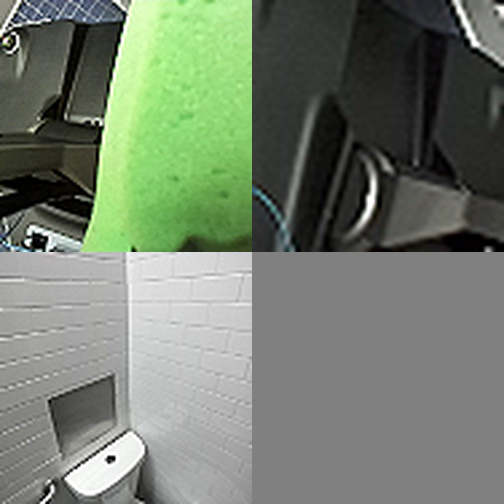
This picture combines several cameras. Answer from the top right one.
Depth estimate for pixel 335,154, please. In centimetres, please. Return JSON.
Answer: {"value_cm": 50.9}
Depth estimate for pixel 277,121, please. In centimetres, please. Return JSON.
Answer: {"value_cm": 49.3}
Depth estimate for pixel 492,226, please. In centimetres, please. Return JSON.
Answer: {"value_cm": 41.0}
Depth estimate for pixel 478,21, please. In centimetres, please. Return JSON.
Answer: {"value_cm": 122.7}
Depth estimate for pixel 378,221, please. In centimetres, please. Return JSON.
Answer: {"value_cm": 46.7}
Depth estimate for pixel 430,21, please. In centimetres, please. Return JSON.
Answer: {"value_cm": 110.2}
